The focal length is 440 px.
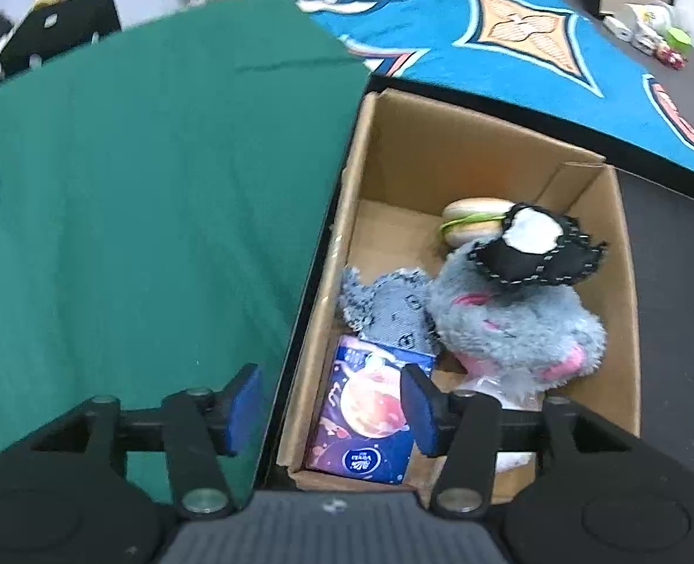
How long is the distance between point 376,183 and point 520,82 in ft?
0.772

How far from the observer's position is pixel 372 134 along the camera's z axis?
0.756 ft

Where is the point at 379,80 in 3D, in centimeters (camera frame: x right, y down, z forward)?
(2.6, -15.8, 31.5)

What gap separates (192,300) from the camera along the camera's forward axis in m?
0.258

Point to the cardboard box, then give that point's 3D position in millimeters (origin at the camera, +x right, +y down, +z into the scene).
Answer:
(484, 161), at (78, -67, 231)

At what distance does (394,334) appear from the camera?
0.733 feet

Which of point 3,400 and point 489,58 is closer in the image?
point 3,400

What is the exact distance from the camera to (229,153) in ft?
1.020

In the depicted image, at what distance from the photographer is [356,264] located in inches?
10.09

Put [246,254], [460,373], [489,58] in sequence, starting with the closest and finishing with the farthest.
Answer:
[460,373] → [246,254] → [489,58]

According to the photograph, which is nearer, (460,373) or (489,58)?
(460,373)

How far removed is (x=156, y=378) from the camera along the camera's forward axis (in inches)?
9.24

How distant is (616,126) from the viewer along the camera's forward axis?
363mm

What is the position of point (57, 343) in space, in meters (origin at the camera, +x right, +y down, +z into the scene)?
(-0.188, 0.042, 0.237)

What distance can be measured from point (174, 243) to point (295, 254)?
8.3 cm

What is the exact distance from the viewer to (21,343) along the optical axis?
0.766 ft

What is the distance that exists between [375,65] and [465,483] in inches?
15.12

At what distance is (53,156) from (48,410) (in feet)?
0.719
